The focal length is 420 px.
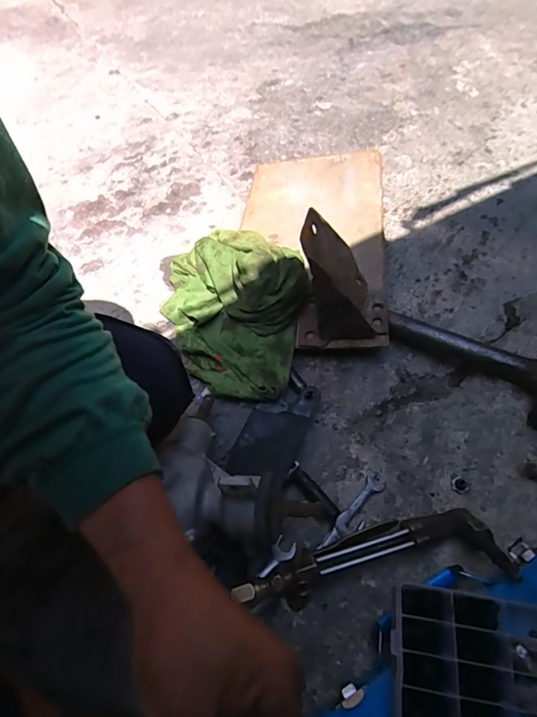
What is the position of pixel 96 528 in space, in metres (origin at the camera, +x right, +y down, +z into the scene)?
(-0.107, 0.106, 0.261)

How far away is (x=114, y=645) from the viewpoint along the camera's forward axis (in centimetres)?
44.5

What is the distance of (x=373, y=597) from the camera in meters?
0.443

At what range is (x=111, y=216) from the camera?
34.36 inches

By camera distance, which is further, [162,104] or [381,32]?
[381,32]

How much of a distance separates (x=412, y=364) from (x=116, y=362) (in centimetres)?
45.9

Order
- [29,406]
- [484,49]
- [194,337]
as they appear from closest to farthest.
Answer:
[29,406], [194,337], [484,49]

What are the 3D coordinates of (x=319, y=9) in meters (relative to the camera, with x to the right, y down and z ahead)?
(0.192, -1.313, 1.599)

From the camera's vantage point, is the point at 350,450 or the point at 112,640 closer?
the point at 112,640

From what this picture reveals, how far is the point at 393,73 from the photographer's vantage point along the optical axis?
48.02 inches

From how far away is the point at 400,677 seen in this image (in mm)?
330

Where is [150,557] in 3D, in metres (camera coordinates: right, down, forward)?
(-0.068, 0.114, 0.239)

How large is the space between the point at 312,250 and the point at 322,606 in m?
0.397

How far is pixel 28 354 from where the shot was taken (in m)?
0.270

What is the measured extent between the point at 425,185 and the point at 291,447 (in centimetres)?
67.2

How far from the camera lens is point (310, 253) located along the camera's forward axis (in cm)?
50.1

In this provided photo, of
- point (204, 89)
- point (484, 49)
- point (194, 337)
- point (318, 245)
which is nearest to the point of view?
point (318, 245)

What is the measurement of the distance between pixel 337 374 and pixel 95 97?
1119 mm

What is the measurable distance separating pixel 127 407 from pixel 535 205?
0.910 meters

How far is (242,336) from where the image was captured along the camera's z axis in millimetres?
644

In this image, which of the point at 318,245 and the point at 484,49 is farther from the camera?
the point at 484,49

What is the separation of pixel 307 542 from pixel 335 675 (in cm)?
12.7

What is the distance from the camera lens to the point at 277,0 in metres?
1.573
